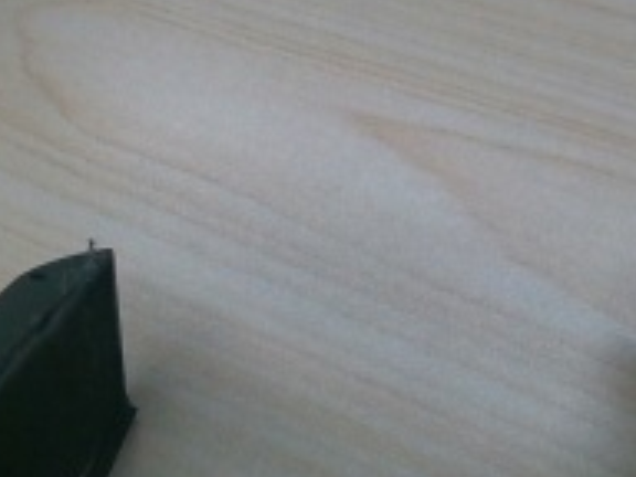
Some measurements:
depth to the surface at (18, 250): 116 mm
depth to the surface at (306, 97): 129 mm
depth to the surface at (389, 57): 133 mm
depth to the surface at (385, 332): 107 mm
